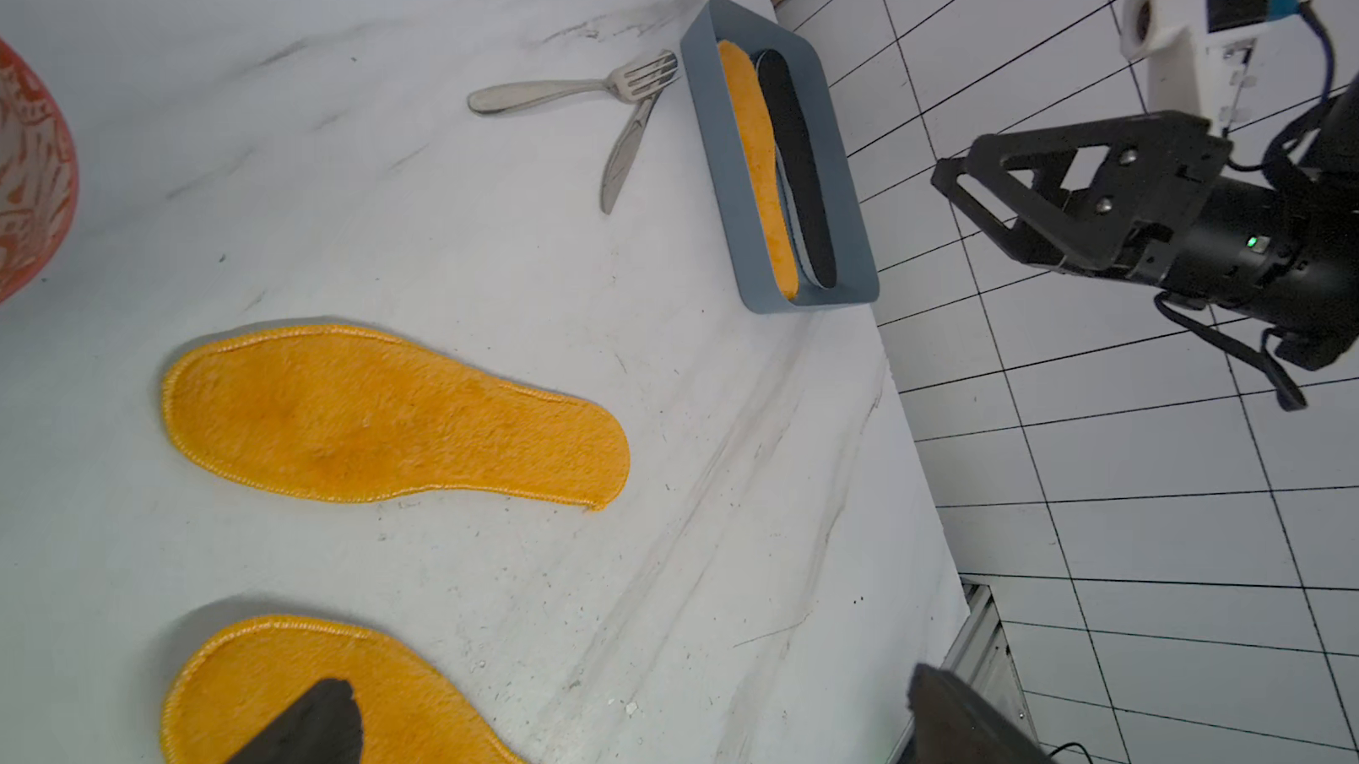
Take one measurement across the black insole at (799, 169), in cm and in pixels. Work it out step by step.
Actual span ≈ 22.9 cm
Opposite edges: (769, 50), (830, 287)
Apparent span = sqrt((830 - 769)^2 + (287 - 50)^2) = 245 px
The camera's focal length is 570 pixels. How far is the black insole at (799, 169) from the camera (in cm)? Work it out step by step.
Depth = focal length * actual span / apparent span = 570 * 22.9 / 245 = 53.3 cm
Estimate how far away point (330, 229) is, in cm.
28.5
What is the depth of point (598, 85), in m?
0.43
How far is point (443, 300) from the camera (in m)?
0.32
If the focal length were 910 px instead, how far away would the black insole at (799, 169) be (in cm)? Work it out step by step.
Depth = focal length * actual span / apparent span = 910 * 22.9 / 245 = 85.1 cm
